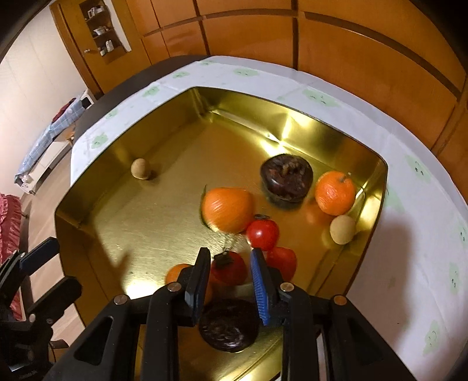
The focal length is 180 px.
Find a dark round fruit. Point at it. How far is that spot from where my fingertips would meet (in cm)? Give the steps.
Where the fingertips would meet: pixel (231, 254), depth ~ 12.9 cm
Dark round fruit: pixel (287, 177), depth ~ 14.7 cm
Forward = object depth - fingertip depth = 14.7 - 12.9 = 1.8 cm
Right of the fingertips ~ 4.7 cm
Down from the fingertips ~ -5.9 cm
Distance = sqrt(forward**2 + right**2 + down**2) = sqrt(1.8**2 + 4.7**2 + (-5.9)**2) = 7.8 cm
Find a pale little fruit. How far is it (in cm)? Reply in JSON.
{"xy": [342, 230], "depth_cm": 12.8}
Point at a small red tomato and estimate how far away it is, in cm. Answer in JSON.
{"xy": [227, 268], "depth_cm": 12.6}
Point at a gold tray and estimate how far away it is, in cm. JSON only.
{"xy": [292, 123], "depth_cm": 17.3}
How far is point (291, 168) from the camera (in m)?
0.146
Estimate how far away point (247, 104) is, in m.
0.199
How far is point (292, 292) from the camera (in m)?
0.074
